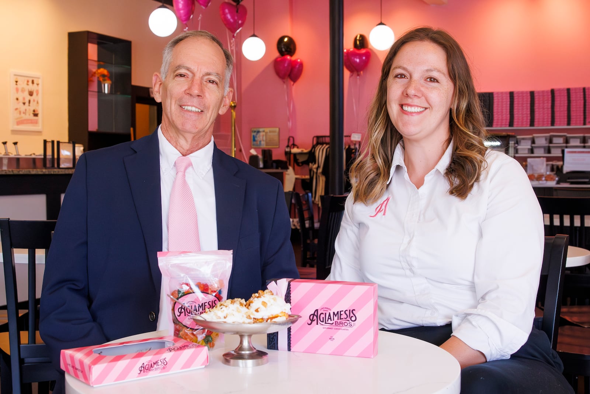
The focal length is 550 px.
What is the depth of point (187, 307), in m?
1.108
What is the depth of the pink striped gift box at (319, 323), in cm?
114.8
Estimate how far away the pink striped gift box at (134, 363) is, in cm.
100.7
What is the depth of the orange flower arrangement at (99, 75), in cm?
799.2
